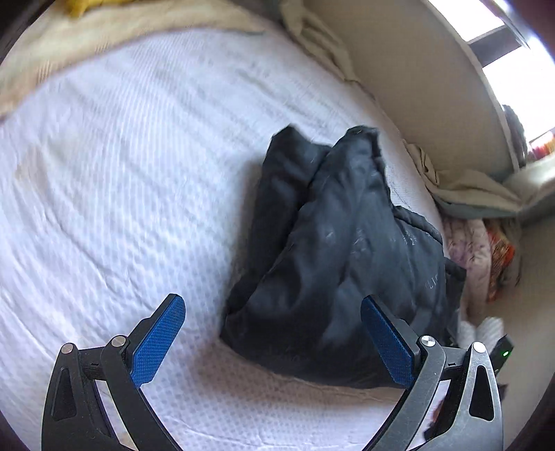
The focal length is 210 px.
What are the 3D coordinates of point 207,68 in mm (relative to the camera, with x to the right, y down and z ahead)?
(-90, -238, 226)

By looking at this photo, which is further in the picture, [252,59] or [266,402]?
[252,59]

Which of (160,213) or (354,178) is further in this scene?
(354,178)

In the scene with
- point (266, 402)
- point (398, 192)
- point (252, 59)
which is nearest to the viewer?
point (266, 402)

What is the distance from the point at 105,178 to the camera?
119mm

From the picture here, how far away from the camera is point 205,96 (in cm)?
20.8

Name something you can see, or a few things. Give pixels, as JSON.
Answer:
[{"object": "jacket", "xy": [347, 260]}]

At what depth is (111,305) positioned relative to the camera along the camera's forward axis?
9.9 centimetres

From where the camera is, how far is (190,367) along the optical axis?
11.5 centimetres

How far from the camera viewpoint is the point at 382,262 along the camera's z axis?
0.178m

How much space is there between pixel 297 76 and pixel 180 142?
33.1cm

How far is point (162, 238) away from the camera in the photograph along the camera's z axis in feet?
0.440

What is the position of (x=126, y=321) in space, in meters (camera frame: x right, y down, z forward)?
(-0.089, 0.053, 0.102)

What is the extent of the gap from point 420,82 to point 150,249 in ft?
3.232

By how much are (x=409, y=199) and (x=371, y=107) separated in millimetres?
360

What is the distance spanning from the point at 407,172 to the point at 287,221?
0.602 metres

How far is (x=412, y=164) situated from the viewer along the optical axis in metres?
0.648

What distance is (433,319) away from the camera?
202 millimetres
